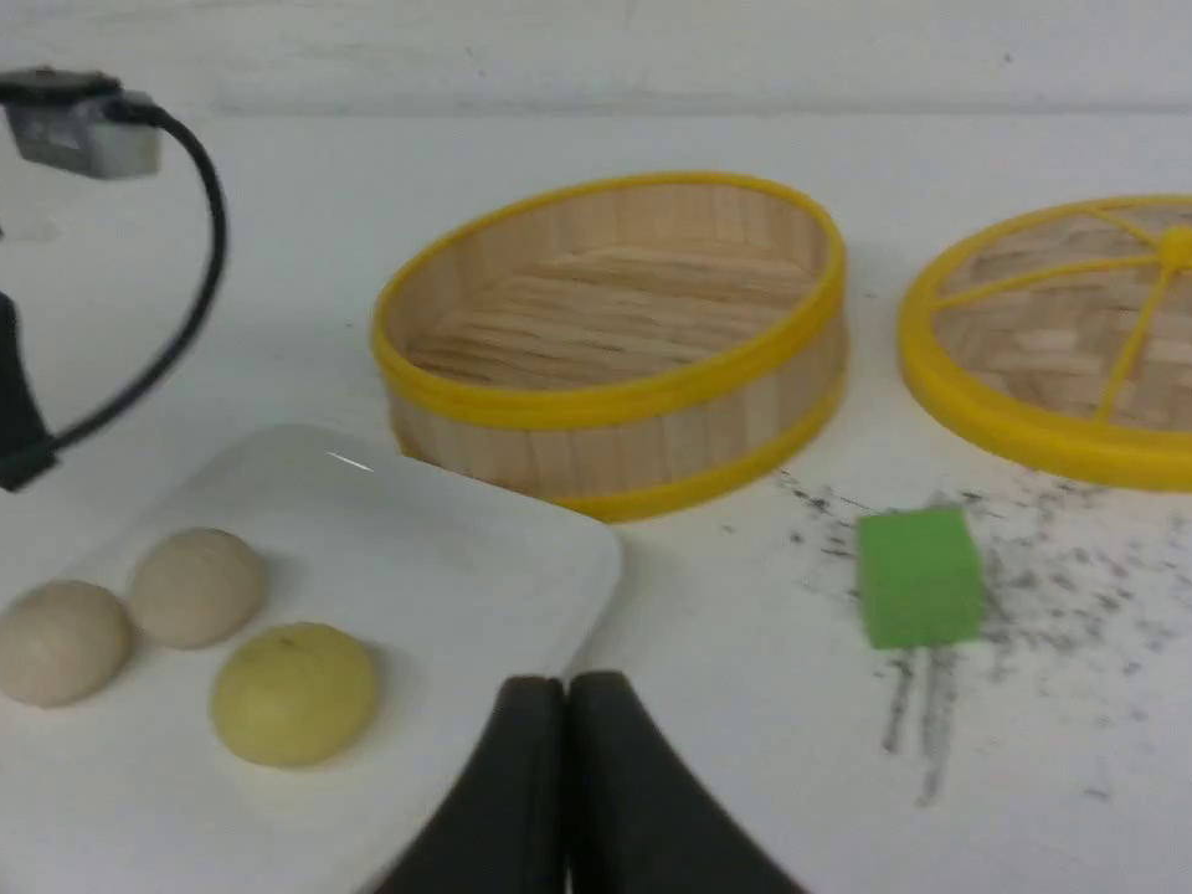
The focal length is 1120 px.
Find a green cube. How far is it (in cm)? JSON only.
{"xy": [920, 569], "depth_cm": 37.0}
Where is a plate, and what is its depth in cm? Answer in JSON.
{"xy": [87, 799], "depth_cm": 40.0}
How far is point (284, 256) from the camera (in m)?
0.792
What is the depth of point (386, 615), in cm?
44.5
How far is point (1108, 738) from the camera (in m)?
0.342
